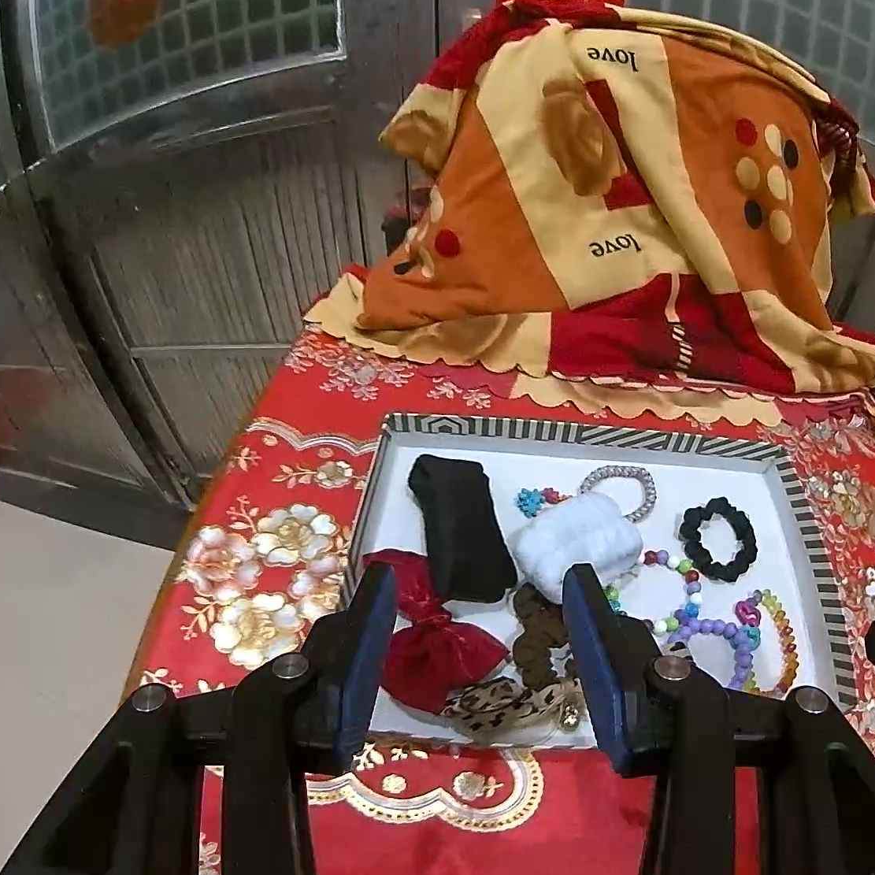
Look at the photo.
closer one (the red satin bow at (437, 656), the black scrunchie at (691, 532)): The red satin bow.
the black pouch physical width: 0.047 m.
